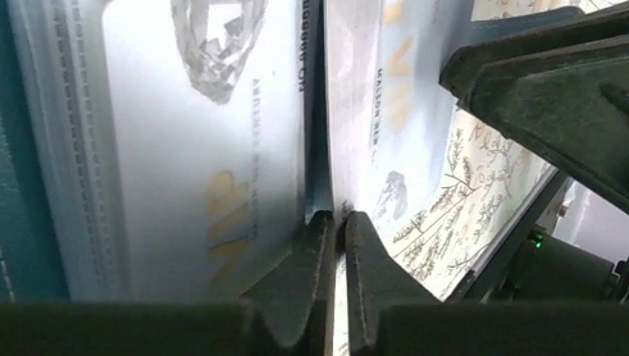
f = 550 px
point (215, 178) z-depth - 10.5 cm
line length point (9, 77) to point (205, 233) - 4.5 cm
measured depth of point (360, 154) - 14.0 cm
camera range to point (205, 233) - 10.8 cm
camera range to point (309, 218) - 14.0 cm
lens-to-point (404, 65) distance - 14.1 cm
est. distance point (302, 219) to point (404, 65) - 4.7 cm
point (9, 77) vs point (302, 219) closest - Point (9, 77)
